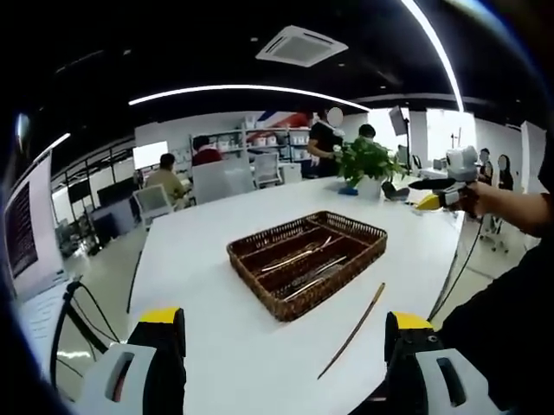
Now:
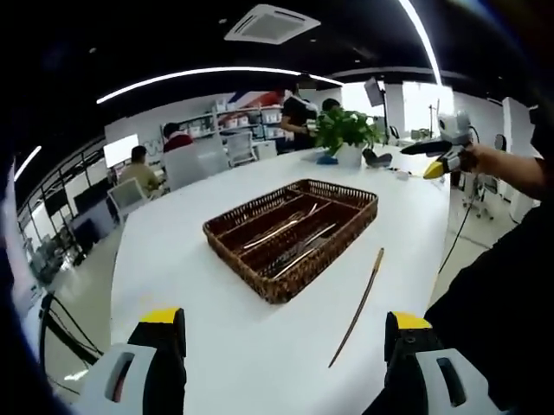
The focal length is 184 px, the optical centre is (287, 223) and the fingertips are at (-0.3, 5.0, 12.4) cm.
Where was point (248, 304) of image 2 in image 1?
[259, 320]
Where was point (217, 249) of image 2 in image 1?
[238, 269]
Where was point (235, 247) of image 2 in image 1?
[254, 269]
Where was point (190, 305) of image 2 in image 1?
[204, 315]
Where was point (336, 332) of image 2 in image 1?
[330, 349]
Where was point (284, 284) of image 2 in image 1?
[291, 306]
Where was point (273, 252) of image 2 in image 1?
[287, 278]
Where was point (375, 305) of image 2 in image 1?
[367, 332]
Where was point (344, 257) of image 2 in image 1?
[348, 288]
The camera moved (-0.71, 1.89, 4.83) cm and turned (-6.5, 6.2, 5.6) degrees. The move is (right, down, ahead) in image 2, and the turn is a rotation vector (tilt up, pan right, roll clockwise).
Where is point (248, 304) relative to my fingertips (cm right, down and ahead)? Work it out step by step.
In image 1: (259, 320)
Lens distortion: too large to triangulate
Estimated depth ≈ 25.2 cm
Right of the camera ≈ -5.9 cm
Down from the camera ≈ 12.3 cm
Offset = (right, down, depth) - fingertips = (-5.9, 12.3, 25.2) - (-0.3, 5.0, 12.4) = (-5.6, 7.3, 12.8) cm
Would the fingertips close on that exact spot? no
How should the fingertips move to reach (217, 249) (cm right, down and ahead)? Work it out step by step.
In image 1: (238, 269)
Lens distortion: small
With the camera's turn undone = (238, 269) rotated by (6.5, -6.2, -5.6) degrees = (221, 254)
Parallax in y = 254 - 249 = 5 px, too small to triangulate
Estimated depth ≈ 33.3 cm
Right of the camera ≈ -13.4 cm
Down from the camera ≈ 5.1 cm
Offset = (right, down, depth) - fingertips = (-13.4, 5.1, 33.3) - (-0.3, 5.0, 12.4) = (-13.1, 0.1, 20.9) cm
Would the fingertips close on that exact spot? no
